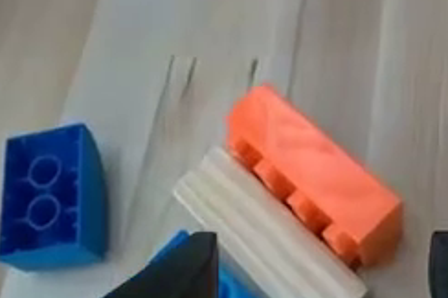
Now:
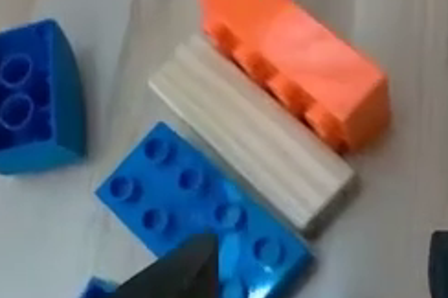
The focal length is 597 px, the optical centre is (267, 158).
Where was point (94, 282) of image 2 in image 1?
out of view
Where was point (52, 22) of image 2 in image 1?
[82, 127]
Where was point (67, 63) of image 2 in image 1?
[94, 167]
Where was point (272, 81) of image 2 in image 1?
[291, 198]
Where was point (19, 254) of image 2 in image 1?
out of view
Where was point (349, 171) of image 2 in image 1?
[363, 289]
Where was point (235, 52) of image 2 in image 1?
[256, 167]
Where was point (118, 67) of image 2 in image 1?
[141, 169]
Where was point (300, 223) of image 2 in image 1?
out of view
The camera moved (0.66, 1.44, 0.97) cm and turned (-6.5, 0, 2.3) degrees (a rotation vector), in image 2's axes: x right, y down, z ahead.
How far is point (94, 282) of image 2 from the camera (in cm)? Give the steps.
In image 1: out of view, so can't triangulate
Depth ≈ 18.0 cm
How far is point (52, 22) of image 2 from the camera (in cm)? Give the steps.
In image 1: (82, 127)
Lens distortion: small
Corrected for the turn = (82, 127) rotated by (6.5, 0, -2.3) degrees = (77, 66)
Shift in y = 66 − 22 = 44 px
Pixels from centre = 66 − 158 = -92 px
Depth = (focal length × move down − pixels from centre × move ahead) / shift = (597 × 1.44 − (-92) × 0.97) / 44 = (859.68 − (-89.24)) / 44 = 948.92 / 44 = 21.6 cm
